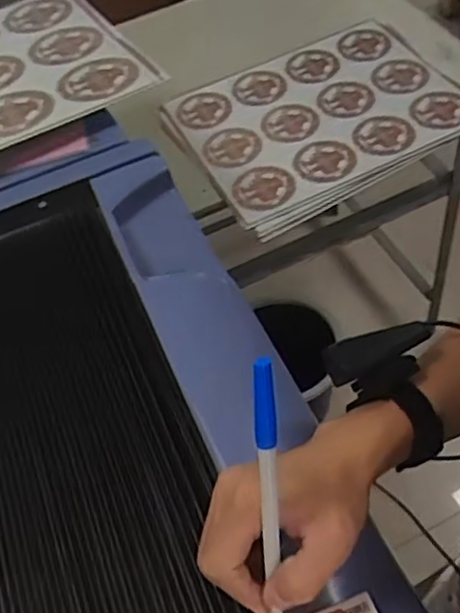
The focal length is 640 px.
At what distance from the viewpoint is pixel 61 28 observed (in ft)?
2.632

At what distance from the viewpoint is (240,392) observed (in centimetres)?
63.4

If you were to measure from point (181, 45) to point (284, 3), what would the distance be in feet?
0.749

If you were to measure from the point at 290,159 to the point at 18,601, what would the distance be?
27.22 inches

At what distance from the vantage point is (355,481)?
1.238ft

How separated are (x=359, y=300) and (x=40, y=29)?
0.924 m

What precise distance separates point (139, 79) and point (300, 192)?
0.956 feet

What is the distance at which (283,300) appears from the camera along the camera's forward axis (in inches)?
54.34

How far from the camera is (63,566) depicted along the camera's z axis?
0.433 metres

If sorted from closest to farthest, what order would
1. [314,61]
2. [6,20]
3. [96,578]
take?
[96,578] → [6,20] → [314,61]

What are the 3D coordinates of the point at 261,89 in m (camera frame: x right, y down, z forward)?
(0.051, -0.349, 1.039)

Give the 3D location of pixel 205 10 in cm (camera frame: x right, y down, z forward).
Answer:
(-4.6, -56.1, 122.6)

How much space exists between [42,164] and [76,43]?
21.4cm

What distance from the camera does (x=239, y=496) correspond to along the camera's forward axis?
348mm

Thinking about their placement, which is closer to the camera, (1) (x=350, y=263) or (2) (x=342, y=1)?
(2) (x=342, y=1)

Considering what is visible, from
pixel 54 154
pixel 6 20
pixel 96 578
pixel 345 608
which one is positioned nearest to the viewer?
pixel 345 608

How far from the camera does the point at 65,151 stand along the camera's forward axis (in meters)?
0.649

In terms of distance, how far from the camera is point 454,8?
2263 mm

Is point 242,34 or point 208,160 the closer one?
point 208,160

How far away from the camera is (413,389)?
42.7 cm

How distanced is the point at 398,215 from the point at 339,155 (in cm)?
26.0

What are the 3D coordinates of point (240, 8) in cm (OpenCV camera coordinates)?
(2.0, -58.3, 126.4)

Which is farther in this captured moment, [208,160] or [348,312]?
[348,312]
